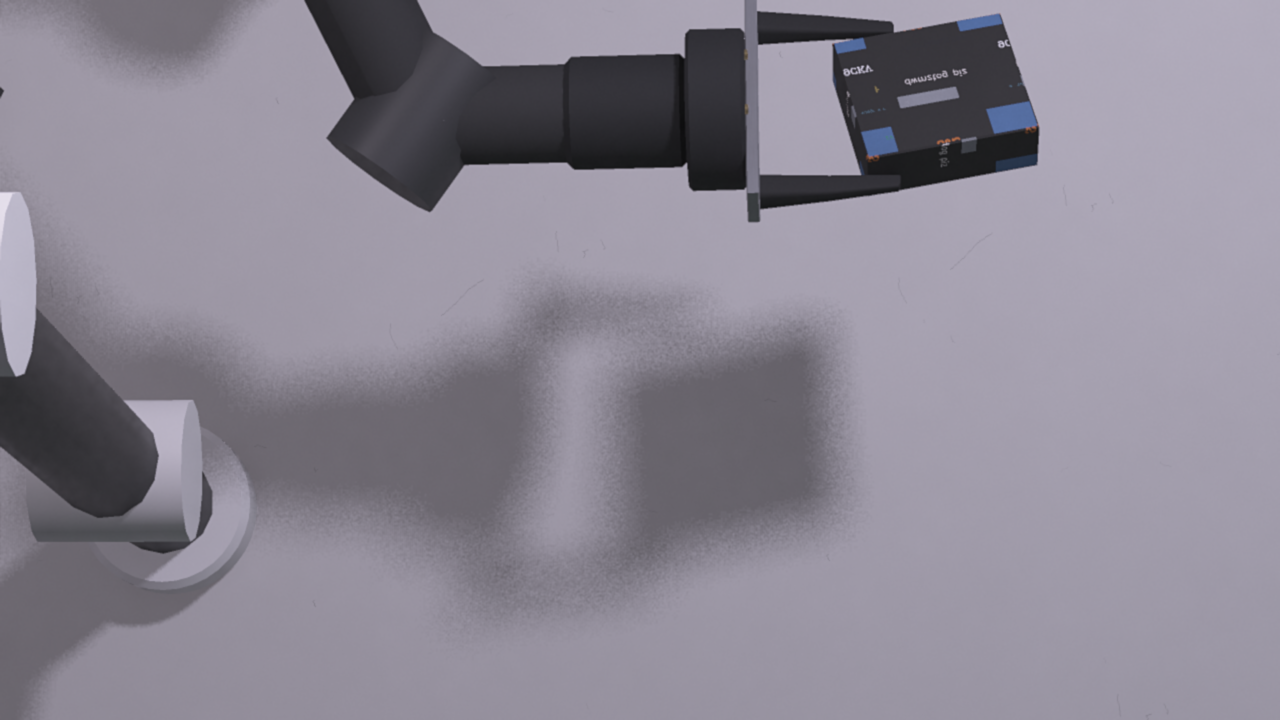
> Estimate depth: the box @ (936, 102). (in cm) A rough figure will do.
172 cm.
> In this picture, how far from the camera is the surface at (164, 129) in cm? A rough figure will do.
203 cm.
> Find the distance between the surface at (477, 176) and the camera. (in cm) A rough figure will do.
202 cm.
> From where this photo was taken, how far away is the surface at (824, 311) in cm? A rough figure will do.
200 cm.
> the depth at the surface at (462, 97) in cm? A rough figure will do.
172 cm.
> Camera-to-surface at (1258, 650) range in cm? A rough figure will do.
197 cm.
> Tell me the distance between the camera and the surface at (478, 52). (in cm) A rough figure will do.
203 cm.
